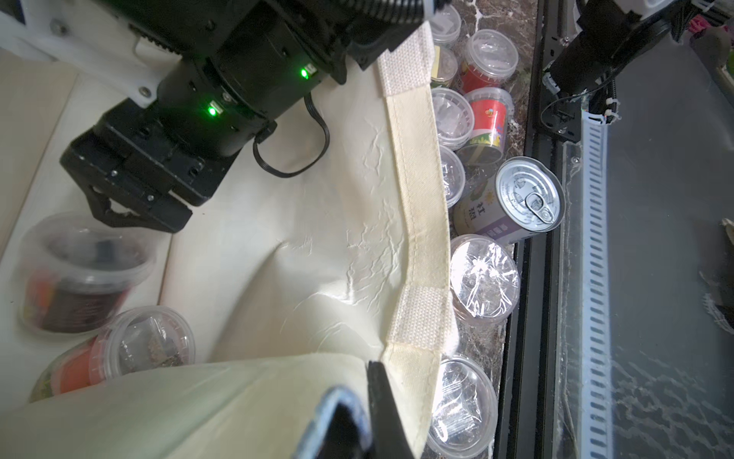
Question: quick check: the pull-tab can seen at (528,198) or the point at (624,103) closer to cam?
A) the point at (624,103) B) the pull-tab can seen at (528,198)
Answer: B

Question: Depth estimate for the point at (451,393), please.
A) 42.5 cm B) 20.6 cm
Answer: B

Question: The pull-tab can seen at (528,198) to the point at (416,200), how far?
A) 25.8 cm B) 46.3 cm C) 83.1 cm D) 14.4 cm
Answer: D

